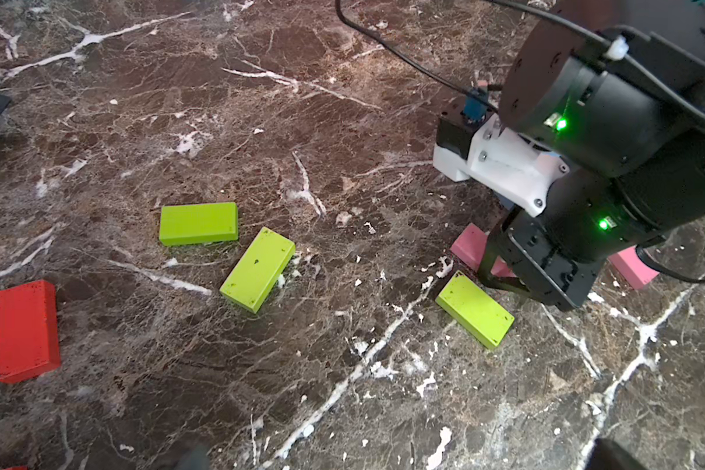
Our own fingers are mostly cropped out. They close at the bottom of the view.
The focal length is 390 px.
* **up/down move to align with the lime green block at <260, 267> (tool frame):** Down by 3 inches
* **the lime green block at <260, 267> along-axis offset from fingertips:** 8 inches
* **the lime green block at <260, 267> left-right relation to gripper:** Left
